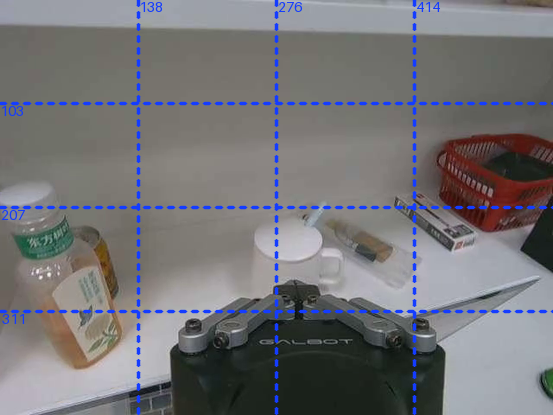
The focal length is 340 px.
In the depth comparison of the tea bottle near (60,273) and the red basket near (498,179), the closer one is the tea bottle.
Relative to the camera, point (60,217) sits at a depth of 29.4 cm.
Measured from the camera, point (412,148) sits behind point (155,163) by 14.8 cm.
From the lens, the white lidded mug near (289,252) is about 39.4 cm away.
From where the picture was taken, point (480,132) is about 69.3 cm away.
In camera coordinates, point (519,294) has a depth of 49.2 cm.
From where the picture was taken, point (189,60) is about 44.1 cm away.
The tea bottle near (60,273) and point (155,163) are 24.0 cm apart.
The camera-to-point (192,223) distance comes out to 58.4 cm.
